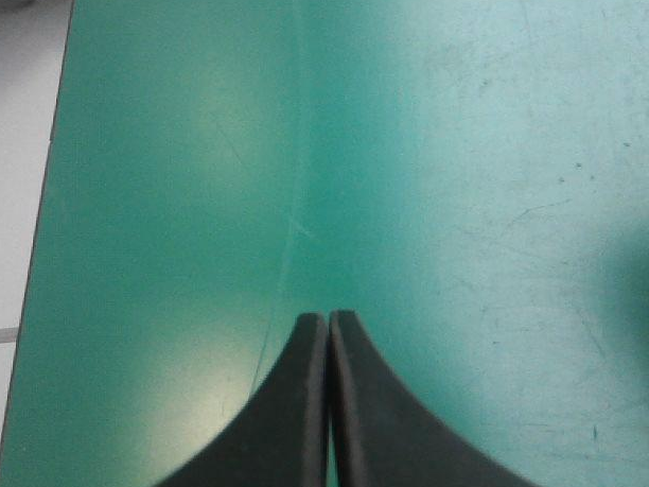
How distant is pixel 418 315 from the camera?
1.027 feet

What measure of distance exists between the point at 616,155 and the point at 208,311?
26.6 centimetres

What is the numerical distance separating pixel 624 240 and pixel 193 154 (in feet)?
0.91

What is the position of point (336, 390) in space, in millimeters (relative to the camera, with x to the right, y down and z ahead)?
(2, 26, 94)

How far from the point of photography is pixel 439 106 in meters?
0.34

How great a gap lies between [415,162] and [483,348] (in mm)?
120

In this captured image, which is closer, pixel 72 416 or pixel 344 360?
pixel 344 360

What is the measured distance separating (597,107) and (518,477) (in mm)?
316

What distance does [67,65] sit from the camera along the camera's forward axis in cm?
40.9

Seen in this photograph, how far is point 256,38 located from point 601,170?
0.25 m

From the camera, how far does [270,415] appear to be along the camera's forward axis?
0.257ft

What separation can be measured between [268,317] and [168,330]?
0.220 feet

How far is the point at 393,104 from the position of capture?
34.7cm

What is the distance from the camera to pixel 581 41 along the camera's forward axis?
13.06 inches

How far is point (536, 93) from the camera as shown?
33.0 cm

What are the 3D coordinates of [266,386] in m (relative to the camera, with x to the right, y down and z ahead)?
(-0.009, 0.023, 0.087)

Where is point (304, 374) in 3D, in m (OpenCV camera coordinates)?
(-0.003, 0.022, 0.090)

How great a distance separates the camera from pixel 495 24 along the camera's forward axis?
34.6 cm

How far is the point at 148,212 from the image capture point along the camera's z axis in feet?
1.19

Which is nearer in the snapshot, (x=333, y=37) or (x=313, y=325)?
(x=313, y=325)
